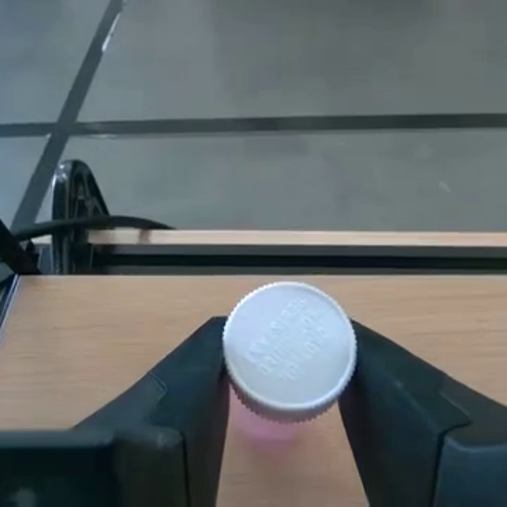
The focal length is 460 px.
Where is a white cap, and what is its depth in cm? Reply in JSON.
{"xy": [288, 328], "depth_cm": 9.0}
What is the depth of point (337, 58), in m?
1.748
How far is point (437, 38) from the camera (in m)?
1.775
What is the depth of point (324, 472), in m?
0.138
